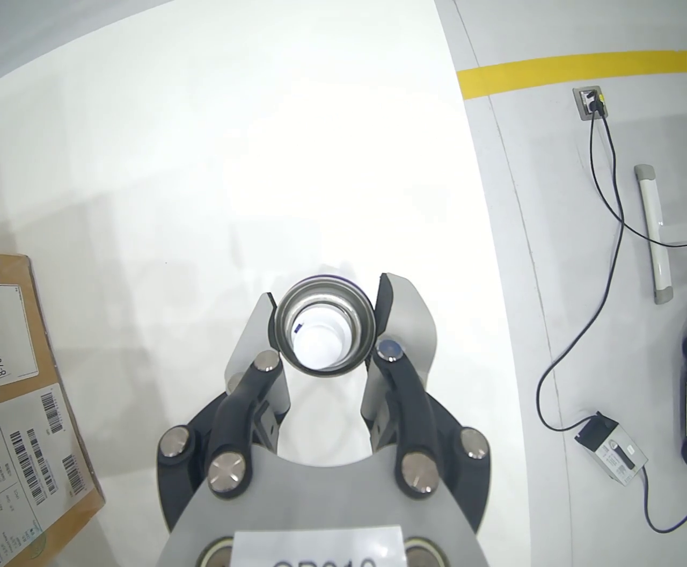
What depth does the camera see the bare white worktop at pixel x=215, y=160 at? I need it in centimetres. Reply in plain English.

In camera coordinates, the bare white worktop at pixel x=215, y=160 has a depth of 19.5 centimetres.

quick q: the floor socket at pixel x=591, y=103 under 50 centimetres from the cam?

no

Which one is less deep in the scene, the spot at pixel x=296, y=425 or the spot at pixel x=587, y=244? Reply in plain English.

Of the spot at pixel x=296, y=425 and the spot at pixel x=587, y=244, the lower depth value goes to the spot at pixel x=296, y=425.

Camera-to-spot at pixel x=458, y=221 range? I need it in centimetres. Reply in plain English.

The spot at pixel x=458, y=221 sits 19.9 centimetres from the camera.

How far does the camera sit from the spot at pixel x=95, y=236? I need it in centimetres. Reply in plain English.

The depth of the spot at pixel x=95, y=236 is 19.9 centimetres.

